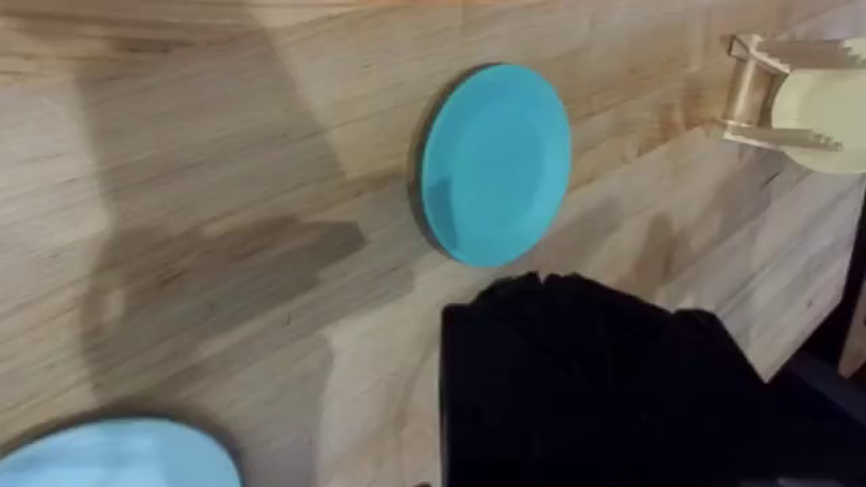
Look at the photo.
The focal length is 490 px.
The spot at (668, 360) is 6.4 inches above the table.
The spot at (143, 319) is 0.0 inches above the table.
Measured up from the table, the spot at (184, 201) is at 0.0 inches.
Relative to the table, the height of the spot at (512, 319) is 5.1 inches.
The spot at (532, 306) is 5.0 inches above the table.
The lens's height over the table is 8.3 inches.
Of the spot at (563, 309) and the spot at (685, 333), the spot at (563, 309) is lower.
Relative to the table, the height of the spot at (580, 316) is 5.4 inches.
